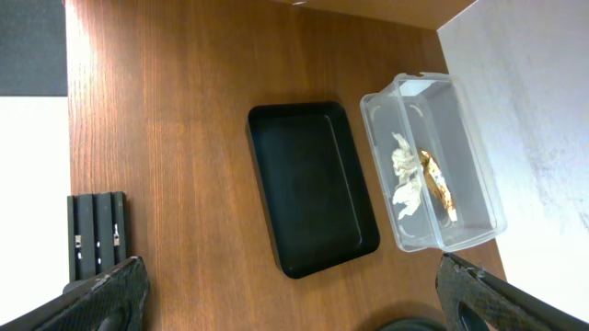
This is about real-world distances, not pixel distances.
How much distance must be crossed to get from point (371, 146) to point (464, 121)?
204 millimetres

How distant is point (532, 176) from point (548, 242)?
0.134 meters

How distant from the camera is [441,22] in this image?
2.463 ft

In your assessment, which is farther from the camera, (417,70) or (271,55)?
(417,70)

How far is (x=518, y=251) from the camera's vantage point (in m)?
0.649

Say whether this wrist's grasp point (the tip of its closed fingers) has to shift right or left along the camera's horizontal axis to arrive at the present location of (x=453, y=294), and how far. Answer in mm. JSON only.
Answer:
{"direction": "right", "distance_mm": 47}

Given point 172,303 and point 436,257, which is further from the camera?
point 436,257

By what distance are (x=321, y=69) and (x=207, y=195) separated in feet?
1.089

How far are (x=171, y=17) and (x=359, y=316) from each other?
584mm

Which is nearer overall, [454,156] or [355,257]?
[355,257]

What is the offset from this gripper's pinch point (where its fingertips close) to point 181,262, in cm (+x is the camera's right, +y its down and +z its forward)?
(-15.5, 9.8, 31.1)

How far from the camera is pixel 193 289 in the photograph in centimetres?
40.5

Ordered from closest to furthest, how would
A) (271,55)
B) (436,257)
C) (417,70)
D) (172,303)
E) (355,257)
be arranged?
(172,303), (355,257), (271,55), (436,257), (417,70)

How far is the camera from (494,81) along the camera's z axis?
665 mm

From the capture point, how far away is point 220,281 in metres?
0.421

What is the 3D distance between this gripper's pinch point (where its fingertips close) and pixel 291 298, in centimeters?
39.9

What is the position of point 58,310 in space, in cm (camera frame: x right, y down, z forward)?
(-5.0, 3.0, 6.2)

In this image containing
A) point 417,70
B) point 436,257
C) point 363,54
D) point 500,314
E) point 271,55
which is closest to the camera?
point 500,314

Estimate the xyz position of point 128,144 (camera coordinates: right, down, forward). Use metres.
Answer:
(-0.234, -0.030, 0.415)

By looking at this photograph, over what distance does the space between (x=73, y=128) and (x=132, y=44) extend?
0.154 meters

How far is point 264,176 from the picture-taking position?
0.484 m

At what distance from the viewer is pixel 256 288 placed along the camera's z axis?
0.439 metres

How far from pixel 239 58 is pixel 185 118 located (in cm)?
14.9

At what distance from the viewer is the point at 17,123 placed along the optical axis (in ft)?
1.278

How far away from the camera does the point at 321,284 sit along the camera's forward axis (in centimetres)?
48.3

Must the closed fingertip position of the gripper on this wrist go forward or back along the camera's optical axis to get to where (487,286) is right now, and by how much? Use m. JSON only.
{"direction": "back", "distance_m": 0.023}

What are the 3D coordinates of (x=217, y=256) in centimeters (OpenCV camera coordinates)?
(-11.2, 12.9, 42.7)
